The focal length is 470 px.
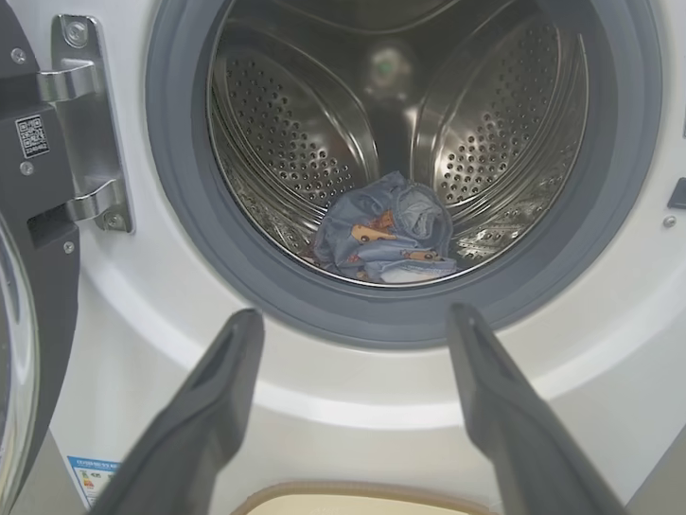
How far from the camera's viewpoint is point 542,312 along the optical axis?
351mm

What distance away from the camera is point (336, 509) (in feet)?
1.446

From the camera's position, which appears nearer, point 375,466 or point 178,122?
point 178,122

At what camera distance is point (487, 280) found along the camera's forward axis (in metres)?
0.370

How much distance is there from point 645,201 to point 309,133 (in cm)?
37.3

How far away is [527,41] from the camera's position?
19.61 inches

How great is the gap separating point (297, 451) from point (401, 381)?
0.118 meters

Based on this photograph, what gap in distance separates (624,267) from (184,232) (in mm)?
312

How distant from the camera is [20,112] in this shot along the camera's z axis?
0.225 metres

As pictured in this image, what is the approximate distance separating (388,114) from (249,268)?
1.027 ft

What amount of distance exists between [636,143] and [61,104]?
330mm

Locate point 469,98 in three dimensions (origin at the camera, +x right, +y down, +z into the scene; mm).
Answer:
(156, -194, 551)

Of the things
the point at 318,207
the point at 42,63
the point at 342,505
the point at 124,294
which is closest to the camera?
the point at 42,63

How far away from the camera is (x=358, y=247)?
46.2 cm

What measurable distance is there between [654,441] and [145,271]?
449 millimetres

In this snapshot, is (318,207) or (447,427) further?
(318,207)

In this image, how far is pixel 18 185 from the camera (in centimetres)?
23.2

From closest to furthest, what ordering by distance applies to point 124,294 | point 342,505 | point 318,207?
point 124,294 < point 342,505 < point 318,207

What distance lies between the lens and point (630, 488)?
1.434 feet

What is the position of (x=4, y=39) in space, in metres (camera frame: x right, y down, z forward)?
(-0.152, -0.098, 0.205)

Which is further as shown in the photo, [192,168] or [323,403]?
[323,403]

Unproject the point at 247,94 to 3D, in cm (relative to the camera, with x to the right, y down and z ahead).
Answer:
(-10.5, -18.1, 51.2)

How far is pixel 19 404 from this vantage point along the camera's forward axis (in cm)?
18.0
